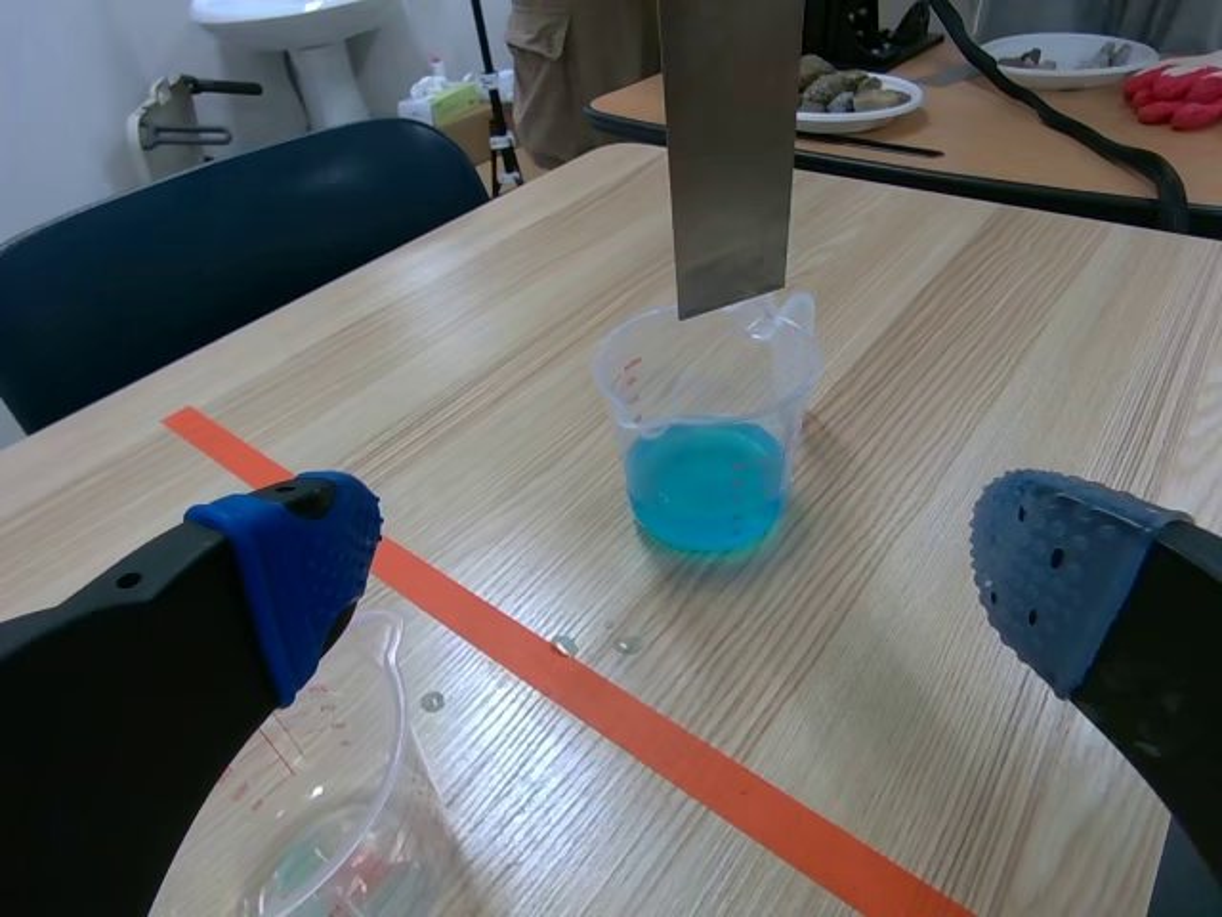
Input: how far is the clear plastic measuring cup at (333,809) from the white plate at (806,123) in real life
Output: About 28.1 inches.
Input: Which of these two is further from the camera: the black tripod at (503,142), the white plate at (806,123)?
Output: The black tripod.
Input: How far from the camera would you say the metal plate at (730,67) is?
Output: About 8.5 inches.
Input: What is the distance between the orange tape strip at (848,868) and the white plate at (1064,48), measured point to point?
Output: About 39.0 inches.
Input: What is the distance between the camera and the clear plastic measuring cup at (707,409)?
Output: About 15.3 inches.
